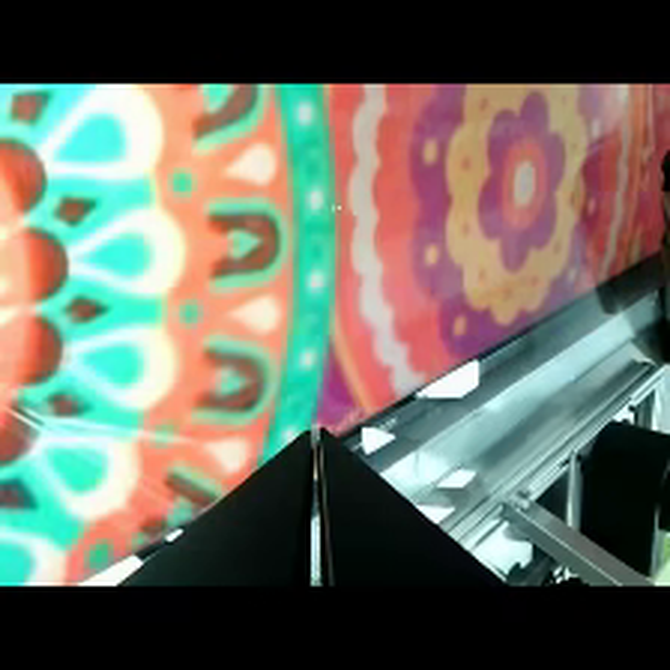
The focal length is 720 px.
Q1. Distance of pixel [548, 477] from the lens?
A1. The camera is separated from pixel [548, 477] by 0.640 m.

Q2. Depth reading at pixel [471, 160]?
A2. The distance between the lens and pixel [471, 160] is 0.481 m.

Q3. Distance of pixel [112, 168] relative to pixel [19, 560]?
A3. The real-world distance between pixel [19, 560] and pixel [112, 168] is approximately 0.168 m.

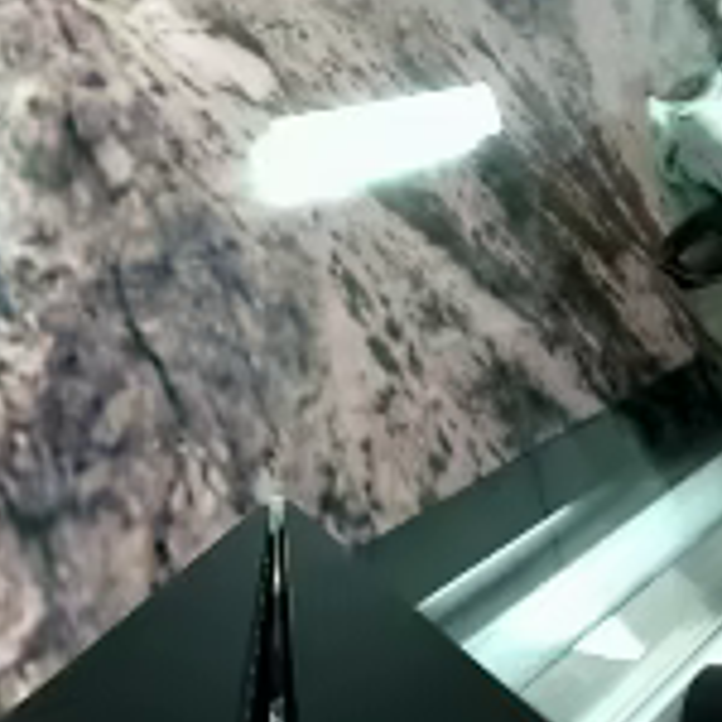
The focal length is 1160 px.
Q4. Distance of pixel [488, 161] from the lens?
A4. The camera is separated from pixel [488, 161] by 0.673 m.

Q5. Depth reading at pixel [93, 421]?
A5. The distance between the lens and pixel [93, 421] is 0.453 m.

Q6. Distance of pixel [377, 36] relative to pixel [98, 79]?
A6. The real-world distance between pixel [98, 79] and pixel [377, 36] is approximately 0.189 m.

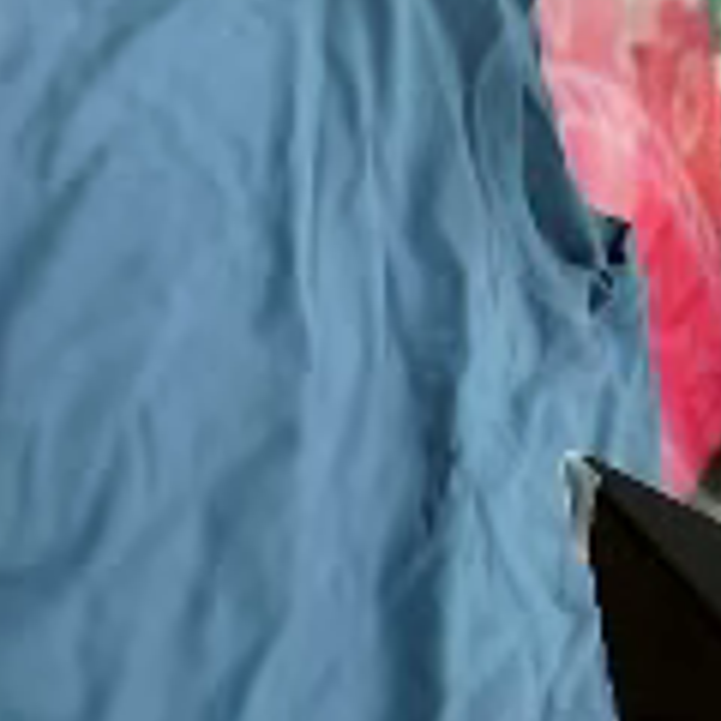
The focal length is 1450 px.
Q7. Distance of pixel [555, 675] from the lens?
A7. The camera is separated from pixel [555, 675] by 0.640 m.

Q8. Depth reading at pixel [285, 195]?
A8. The distance between the lens and pixel [285, 195] is 0.497 m.

Q9. Distance of pixel [645, 135] relative to pixel [561, 315]?
A9. The real-world distance between pixel [561, 315] and pixel [645, 135] is approximately 0.144 m.

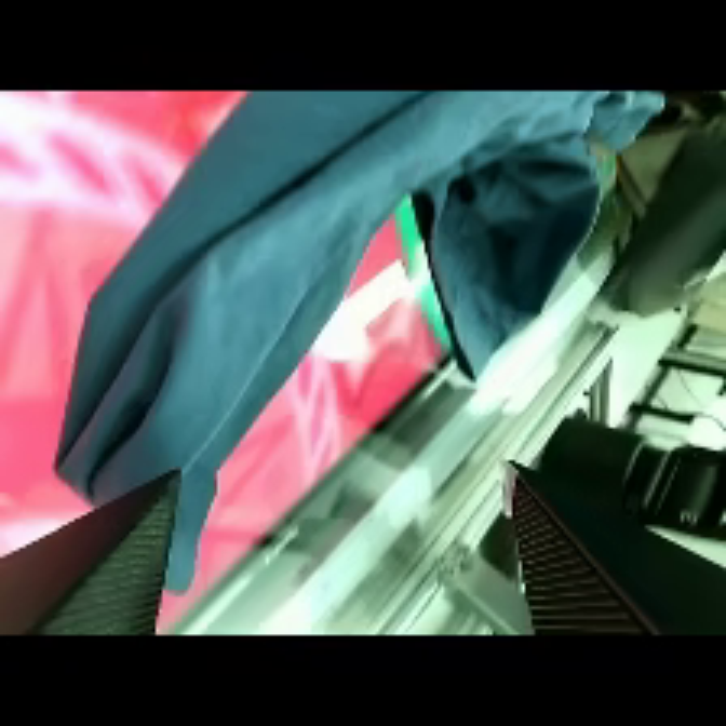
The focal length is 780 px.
Q10. Distance of pixel [299, 416] from the lens?
A10. The camera is separated from pixel [299, 416] by 0.402 m.

Q11. Depth reading at pixel [46, 409]?
A11. The distance between the lens and pixel [46, 409] is 0.269 m.

Q12. Distance of pixel [299, 416] relative to pixel [487, 539]?
A12. The real-world distance between pixel [487, 539] and pixel [299, 416] is approximately 0.271 m.

